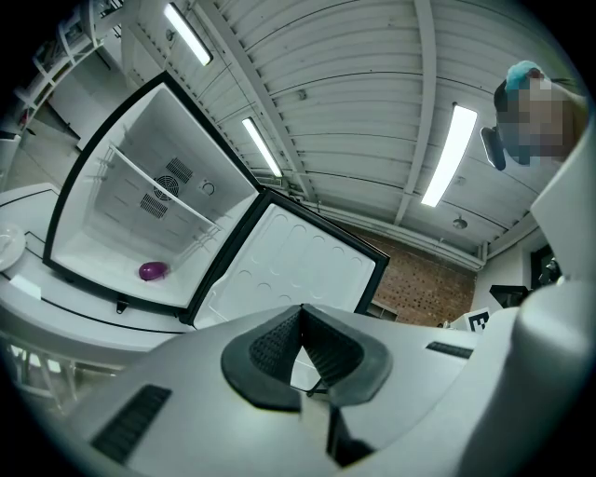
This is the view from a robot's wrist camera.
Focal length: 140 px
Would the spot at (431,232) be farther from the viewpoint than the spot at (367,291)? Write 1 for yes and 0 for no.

1

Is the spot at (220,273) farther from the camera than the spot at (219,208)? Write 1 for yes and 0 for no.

0

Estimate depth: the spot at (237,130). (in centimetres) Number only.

243.3

